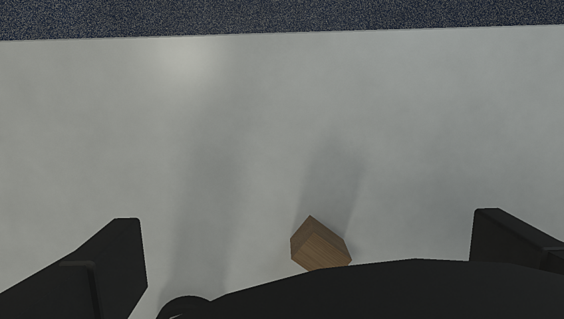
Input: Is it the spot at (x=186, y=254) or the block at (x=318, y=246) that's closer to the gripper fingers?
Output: The block at (x=318, y=246).
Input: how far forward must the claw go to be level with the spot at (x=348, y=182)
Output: About 26.3 cm.
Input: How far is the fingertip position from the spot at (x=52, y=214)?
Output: About 39.6 cm.
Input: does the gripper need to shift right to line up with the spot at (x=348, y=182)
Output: Yes.
